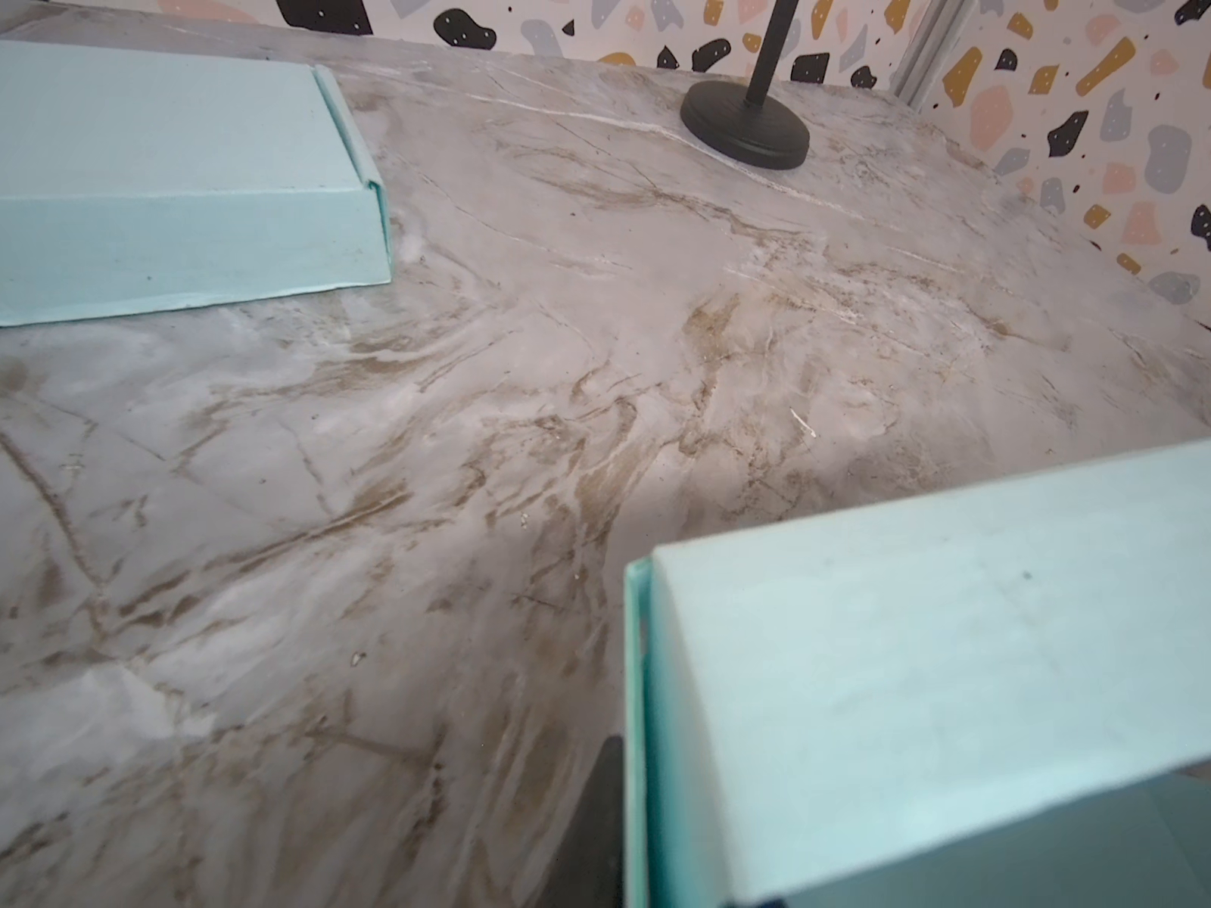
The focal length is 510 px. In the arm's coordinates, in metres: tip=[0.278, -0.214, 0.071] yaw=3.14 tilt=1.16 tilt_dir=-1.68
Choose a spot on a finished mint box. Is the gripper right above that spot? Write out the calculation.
Finished mint box: pixel (926, 685)
Going straight down, the gripper lands at: (653, 773)
Error right in the image ≈ 0.019 m
Error up in the image ≈ 0.000 m
Image right, in the arm's axes = (cos(yaw), sin(yaw)) = (cos(3.14), sin(3.14)) = (-1.000, 0.002)
Image up, in the arm's axes = (-sin(yaw), cos(yaw)) = (-0.002, -1.000)
Move = error right * image right + error up * image up = 0.019 * (-1.000, 0.002) + 0.000 * (-0.002, -1.000) = (-0.019, 0.000) m
Target = tip + move = (0.278, -0.214) + (-0.019, 0.000) = (0.259, -0.214) m
Length of the move = sqrt((-0.019)^2 + 0.000^2) = 0.019 m
Lined up (within 0.02 m)? 0.019 < 0.02, so yes
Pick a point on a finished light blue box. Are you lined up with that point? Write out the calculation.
Finished light blue box: pixel (148, 181)
Going straight down, the gripper lands at: (653, 773)
Error right in the image ≈ -0.175 m
Error up in the image ≈ 0.168 m
Image right, in the arm's axes = (cos(yaw), sin(yaw)) = (cos(3.14), sin(3.14)) = (-1.000, 0.002)
Image up, in the arm's axes = (-sin(yaw), cos(yaw)) = (-0.002, -1.000)
Move = error right * image right + error up * image up = -0.175 * (-1.000, 0.002) + 0.168 * (-0.002, -1.000) = (0.175, -0.168) m
Target = tip + move = (0.278, -0.214) + (0.175, -0.168) = (0.453, -0.382) m
Length of the move = sqrt(0.175^2 + (-0.168)^2) = 0.243 m
Lined up (within 0.02 m)? 0.243 >= 0.02, so no
